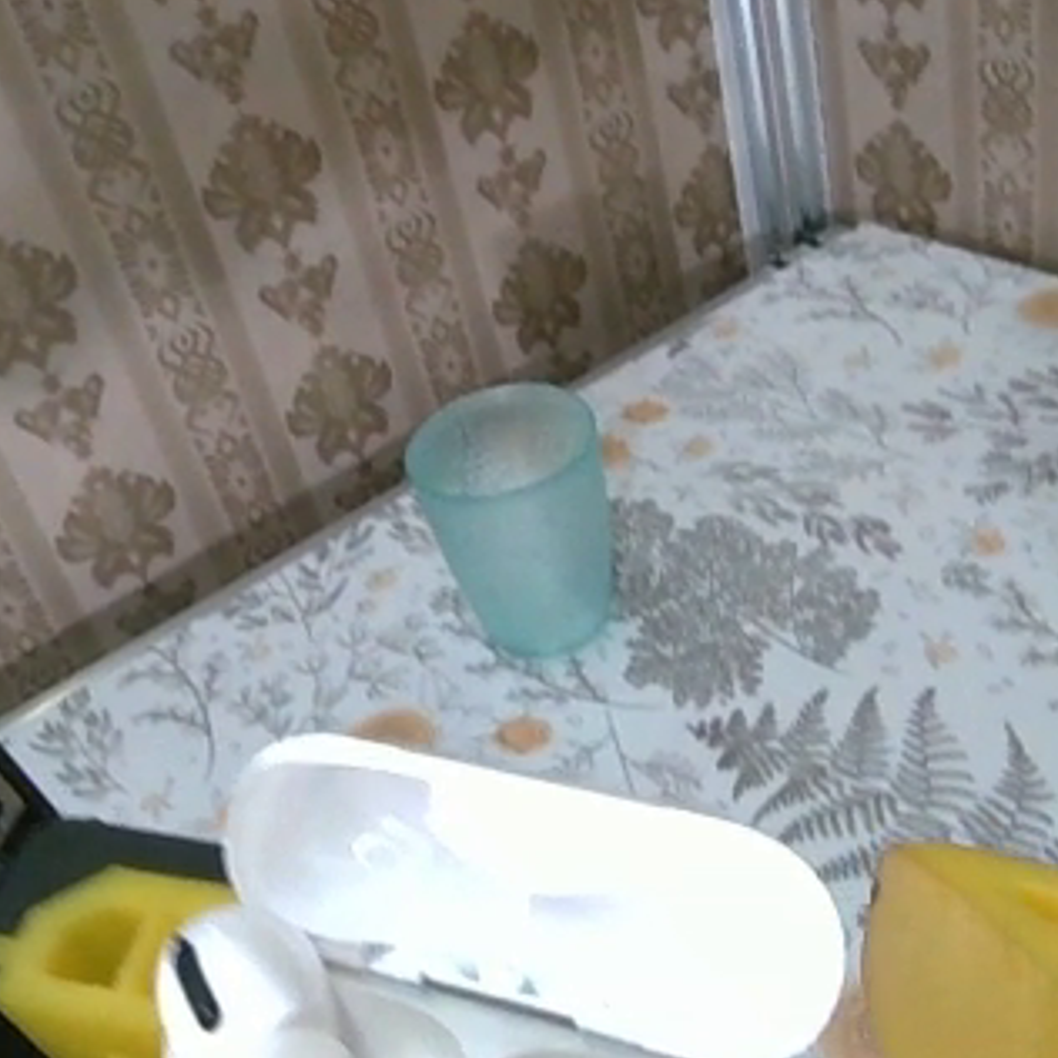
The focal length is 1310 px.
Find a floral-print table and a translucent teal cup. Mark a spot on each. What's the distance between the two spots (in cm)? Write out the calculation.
Floral-print table: pixel (898, 523), depth ≈ 56.0 cm
Translucent teal cup: pixel (510, 517), depth ≈ 49.5 cm
Offset across the image ≈ 17.4 cm
Depth offset = 56.0 − 49.5 = 6.5 cm
Distance = √(offset across the image² + depth offset²) = √(17.4² + 6.5²) = 18.6 cm
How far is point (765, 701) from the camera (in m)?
0.50
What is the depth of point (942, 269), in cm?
71.7
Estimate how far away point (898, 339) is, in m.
0.67
